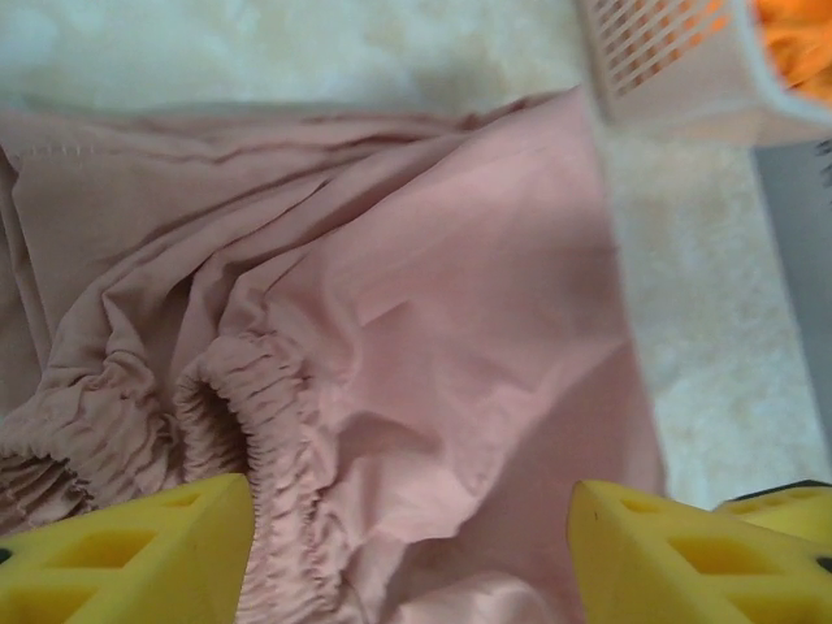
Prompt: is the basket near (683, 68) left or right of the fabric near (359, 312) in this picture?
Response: Right.

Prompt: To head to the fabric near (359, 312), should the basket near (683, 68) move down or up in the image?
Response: Down.

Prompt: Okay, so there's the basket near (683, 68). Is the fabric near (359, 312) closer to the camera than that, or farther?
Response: Closer.

